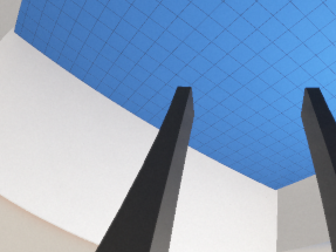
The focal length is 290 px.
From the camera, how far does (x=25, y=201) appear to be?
58.2cm

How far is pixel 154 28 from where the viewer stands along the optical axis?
579 mm

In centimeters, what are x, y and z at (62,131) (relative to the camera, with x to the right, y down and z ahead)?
(-26.4, 2.3, 69.8)

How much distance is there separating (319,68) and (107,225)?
0.60 m

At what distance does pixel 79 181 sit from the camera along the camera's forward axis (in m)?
0.67

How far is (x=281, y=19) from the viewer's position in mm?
481

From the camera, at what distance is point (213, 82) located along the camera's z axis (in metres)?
0.66

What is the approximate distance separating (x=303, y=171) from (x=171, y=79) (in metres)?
0.55

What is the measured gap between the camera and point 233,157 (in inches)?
35.23

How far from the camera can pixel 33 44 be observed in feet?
2.37

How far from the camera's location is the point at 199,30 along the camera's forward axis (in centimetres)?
55.4

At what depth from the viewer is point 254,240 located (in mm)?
868

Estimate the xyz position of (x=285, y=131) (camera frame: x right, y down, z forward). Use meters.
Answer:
(0.313, 0.022, 0.739)

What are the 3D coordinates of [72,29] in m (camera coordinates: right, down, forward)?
(-0.234, -0.215, 0.642)
